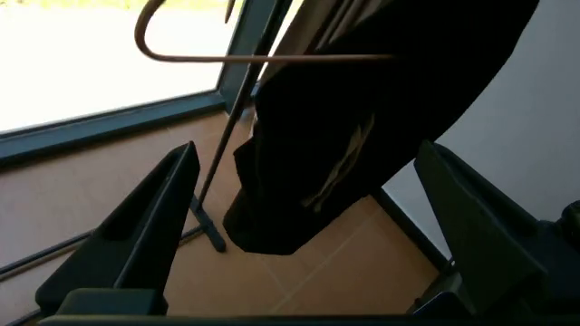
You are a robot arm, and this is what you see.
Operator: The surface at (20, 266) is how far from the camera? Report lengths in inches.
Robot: Somewhere near 33.5 inches.
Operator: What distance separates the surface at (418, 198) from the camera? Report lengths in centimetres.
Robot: Roughly 151.0 centimetres from the viewpoint.
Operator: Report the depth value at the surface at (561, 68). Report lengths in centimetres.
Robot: Somewhere near 100.3 centimetres.
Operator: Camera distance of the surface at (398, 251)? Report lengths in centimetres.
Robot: Maybe 156.0 centimetres.
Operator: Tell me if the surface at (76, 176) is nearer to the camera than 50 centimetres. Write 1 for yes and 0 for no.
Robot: 0
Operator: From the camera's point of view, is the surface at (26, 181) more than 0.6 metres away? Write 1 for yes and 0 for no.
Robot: 1
